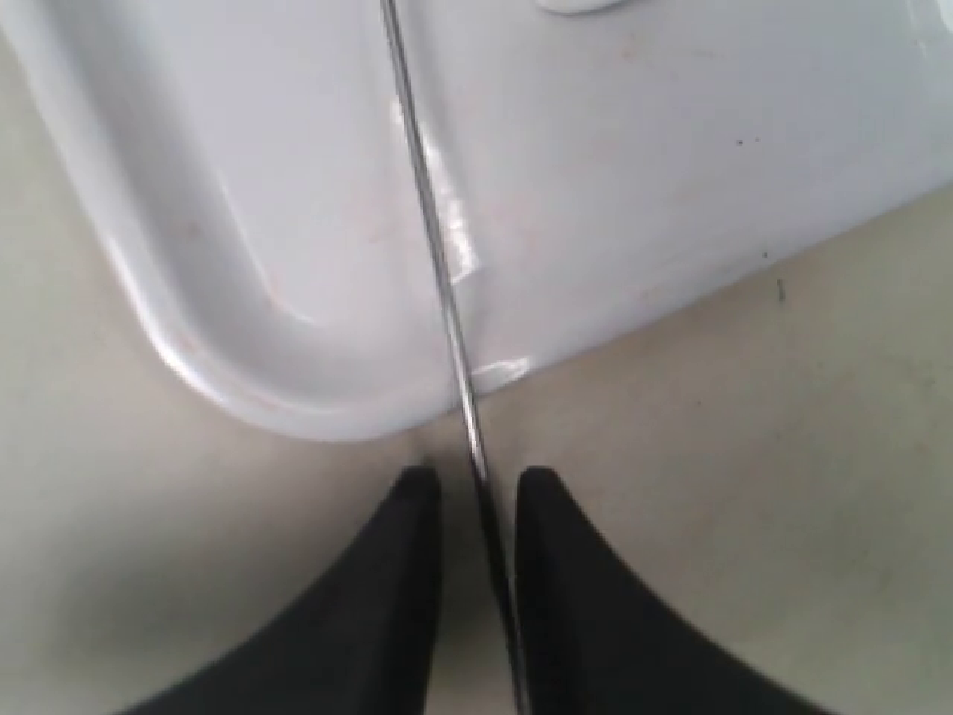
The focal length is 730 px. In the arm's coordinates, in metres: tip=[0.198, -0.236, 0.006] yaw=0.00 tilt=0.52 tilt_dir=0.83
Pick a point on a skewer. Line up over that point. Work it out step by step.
Skewer: at (435, 253)
Spot straight below the gripper: (471, 511)
Gap right in the image ≈ -0.005 m
Gap up in the image ≈ 0.044 m
Image right, in the arm's axes = (cos(yaw), sin(yaw)) = (cos(0.00), sin(0.00)) = (1.000, 0.000)
Image up, in the arm's axes = (-sin(yaw), cos(yaw)) = (0.000, 1.000)
Move = gap right × image right + gap up × image up = -0.005 × (1.000, 0.000) + 0.044 × (0.000, 1.000) = (-0.005, 0.044) m
Goal = tip + move = (0.198, -0.236) + (-0.005, 0.044) = (0.193, -0.192) m
Distance to move = √((-0.005)² + 0.044²) = 0.044 m
Lined up to begin with (within 0.02 m)? 0.044 ≥ 0.02, so no
